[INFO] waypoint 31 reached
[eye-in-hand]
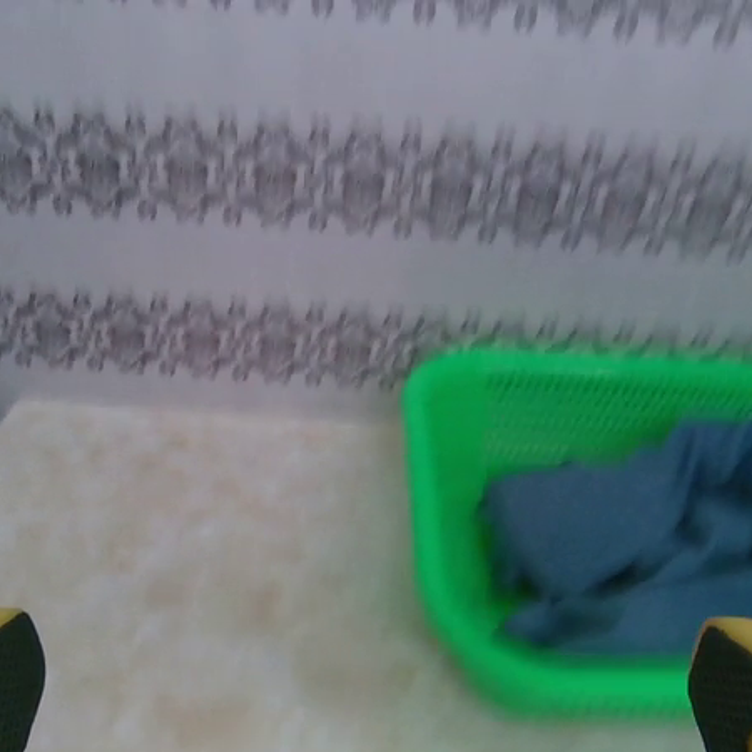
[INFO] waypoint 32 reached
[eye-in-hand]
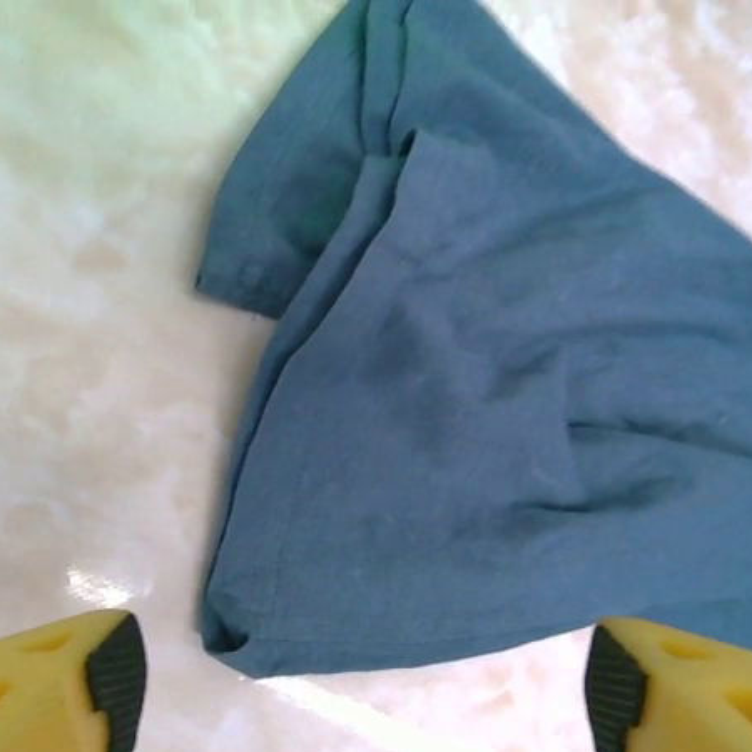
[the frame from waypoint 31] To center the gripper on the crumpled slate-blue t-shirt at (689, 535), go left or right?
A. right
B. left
A.

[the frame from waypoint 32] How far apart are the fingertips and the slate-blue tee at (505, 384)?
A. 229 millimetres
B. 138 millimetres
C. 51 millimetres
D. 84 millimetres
B.

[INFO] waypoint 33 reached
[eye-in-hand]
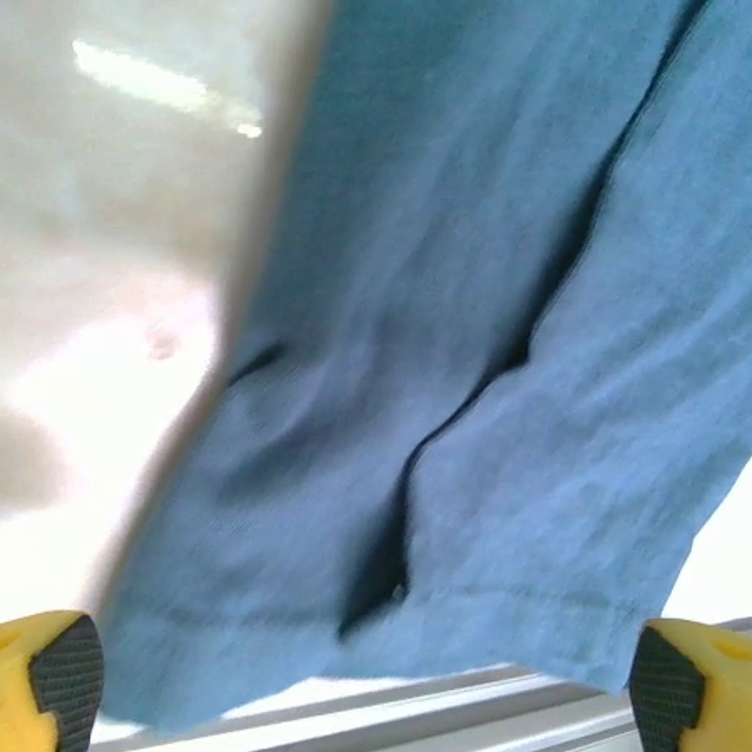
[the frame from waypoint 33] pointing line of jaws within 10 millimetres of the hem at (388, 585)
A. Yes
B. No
B.

